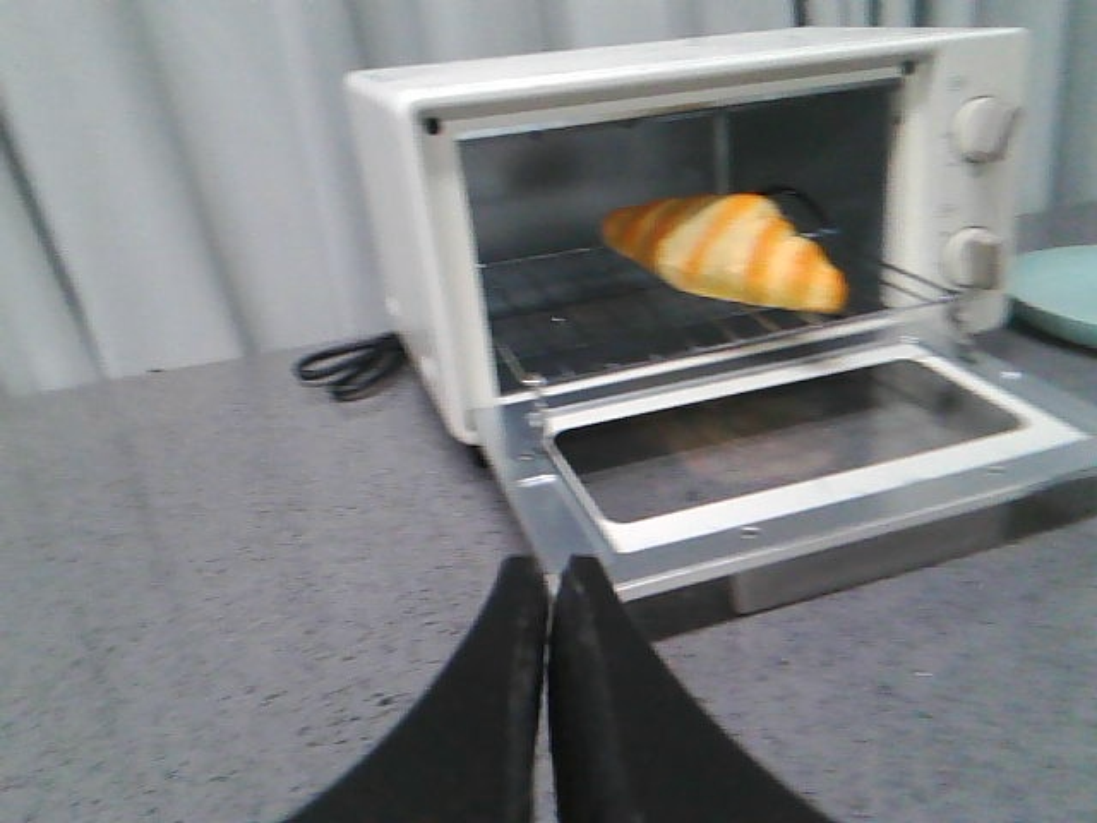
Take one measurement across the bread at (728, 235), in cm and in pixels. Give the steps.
Actual size ≈ 5.9 cm
Edges: (719, 299), (734, 194)
Apparent size = √((734 − 719)² + (299 − 194)²) = 106 px
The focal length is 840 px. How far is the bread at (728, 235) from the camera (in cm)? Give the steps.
Depth = focal length × actual size ÷ apparent size = 840 × 5.9 ÷ 106 = 46.8 cm
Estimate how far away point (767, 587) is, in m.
0.342
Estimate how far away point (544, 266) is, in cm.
62.8
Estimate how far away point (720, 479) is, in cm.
44.2
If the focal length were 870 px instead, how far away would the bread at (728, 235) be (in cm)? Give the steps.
Depth = focal length × actual size ÷ apparent size = 870 × 5.9 ÷ 106 = 48.4 cm
